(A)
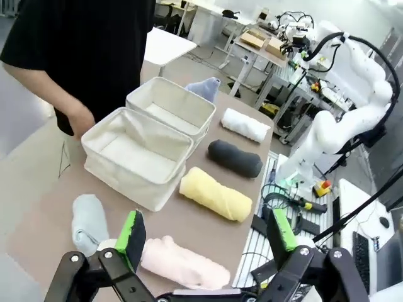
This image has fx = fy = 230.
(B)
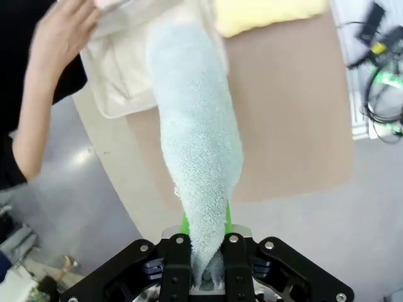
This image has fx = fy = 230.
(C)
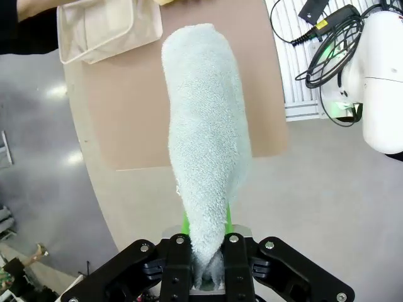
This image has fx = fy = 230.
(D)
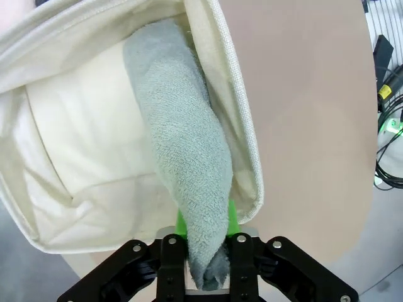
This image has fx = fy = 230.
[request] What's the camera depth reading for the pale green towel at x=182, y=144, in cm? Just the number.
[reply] 13.7
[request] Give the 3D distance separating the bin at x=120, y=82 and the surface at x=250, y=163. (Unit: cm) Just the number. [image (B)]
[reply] 40.9
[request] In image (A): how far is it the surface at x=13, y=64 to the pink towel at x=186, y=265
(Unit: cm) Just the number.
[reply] 67.1
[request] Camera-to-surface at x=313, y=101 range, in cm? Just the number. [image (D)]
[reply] 30.8
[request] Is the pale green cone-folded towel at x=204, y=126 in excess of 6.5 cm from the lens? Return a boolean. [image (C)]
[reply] True
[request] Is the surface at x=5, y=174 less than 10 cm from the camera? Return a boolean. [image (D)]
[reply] False
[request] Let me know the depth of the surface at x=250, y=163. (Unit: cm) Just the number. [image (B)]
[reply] 60.4
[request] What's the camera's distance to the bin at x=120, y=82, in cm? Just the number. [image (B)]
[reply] 55.8
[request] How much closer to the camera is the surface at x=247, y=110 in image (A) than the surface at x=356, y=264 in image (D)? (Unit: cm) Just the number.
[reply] 77.5
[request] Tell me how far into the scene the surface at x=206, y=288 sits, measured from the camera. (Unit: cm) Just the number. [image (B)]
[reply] 10.5
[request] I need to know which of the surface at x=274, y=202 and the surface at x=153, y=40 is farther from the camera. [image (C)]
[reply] surface at x=274, y=202
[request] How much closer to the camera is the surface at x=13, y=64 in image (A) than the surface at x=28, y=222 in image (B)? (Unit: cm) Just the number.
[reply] 254.1
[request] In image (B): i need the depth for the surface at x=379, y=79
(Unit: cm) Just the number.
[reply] 51.0
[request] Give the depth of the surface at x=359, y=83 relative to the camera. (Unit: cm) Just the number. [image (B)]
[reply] 55.1
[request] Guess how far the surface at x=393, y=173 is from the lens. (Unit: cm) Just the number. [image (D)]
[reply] 46.0
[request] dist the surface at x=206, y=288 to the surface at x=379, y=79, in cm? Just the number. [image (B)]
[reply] 73.4
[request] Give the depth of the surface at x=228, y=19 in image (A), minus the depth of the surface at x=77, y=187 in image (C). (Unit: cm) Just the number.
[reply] 52.2
